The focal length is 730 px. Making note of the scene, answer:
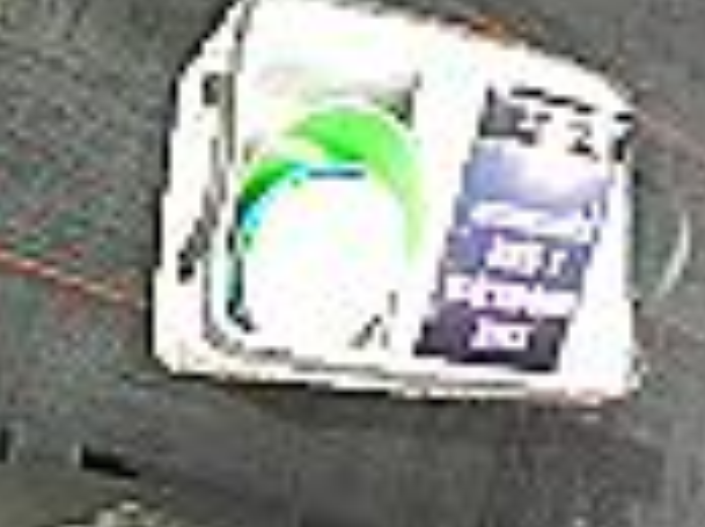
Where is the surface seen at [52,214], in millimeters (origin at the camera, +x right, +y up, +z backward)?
(-257, 42, -599)

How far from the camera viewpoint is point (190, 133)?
0.60 m

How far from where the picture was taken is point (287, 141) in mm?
609

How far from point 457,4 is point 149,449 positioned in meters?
0.59

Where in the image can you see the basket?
(190,231)

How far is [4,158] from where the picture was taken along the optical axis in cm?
58.5

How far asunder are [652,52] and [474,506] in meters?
0.63

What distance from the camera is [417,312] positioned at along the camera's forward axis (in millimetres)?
629

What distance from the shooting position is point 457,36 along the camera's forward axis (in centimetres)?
61.9

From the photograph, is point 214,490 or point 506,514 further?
point 506,514

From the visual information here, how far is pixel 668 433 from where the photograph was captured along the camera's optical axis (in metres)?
0.93

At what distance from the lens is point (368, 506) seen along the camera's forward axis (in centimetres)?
71.8

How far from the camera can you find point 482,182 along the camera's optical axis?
2.030 feet

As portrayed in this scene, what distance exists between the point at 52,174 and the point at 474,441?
1.660ft

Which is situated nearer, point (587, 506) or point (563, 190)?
point (563, 190)

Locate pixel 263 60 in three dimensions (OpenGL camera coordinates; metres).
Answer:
(-0.078, 0.175, -0.629)

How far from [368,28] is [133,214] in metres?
0.26
